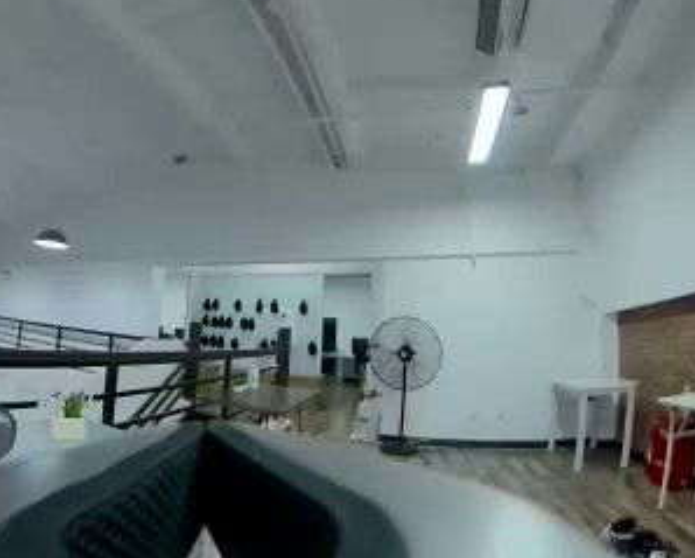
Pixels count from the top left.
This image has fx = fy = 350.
### Find the depth of the spot at <115, 59>.
228 cm

### What's the camera's distance to the spot at <33, 73>?
208 cm

### How far is the spot at <462, 178> from me, looking through this camera?
440 cm

### Between the spot at <257, 155> and the spot at <467, 342>, how far is it?
342 cm

### Is the camera closer to the spot at <434, 82> than to the spot at <257, 155>? (Y/N)
Y

### Which is nearest the camera out of the spot at <467, 342> and the spot at <241, 187>?
The spot at <467, 342>

### dist the spot at <115, 59> to the spot at <462, 178>?
403 cm

